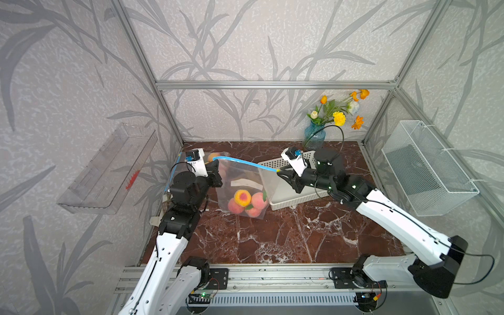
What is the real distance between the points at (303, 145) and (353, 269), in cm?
68.6
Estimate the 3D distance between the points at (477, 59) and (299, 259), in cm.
93.1
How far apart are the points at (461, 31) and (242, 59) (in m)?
0.818
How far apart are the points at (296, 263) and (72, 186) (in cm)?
80.8
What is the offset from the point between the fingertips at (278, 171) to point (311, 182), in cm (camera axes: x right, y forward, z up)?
9.1, -10.4, -2.7
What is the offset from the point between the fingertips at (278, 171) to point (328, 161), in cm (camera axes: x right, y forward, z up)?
11.5, -18.4, 3.9
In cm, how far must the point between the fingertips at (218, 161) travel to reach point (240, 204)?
22.8
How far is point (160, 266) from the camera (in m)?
0.436
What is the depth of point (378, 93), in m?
1.026
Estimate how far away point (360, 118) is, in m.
0.939
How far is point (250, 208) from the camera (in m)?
0.857
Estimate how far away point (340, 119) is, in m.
0.944
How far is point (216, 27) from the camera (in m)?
0.793
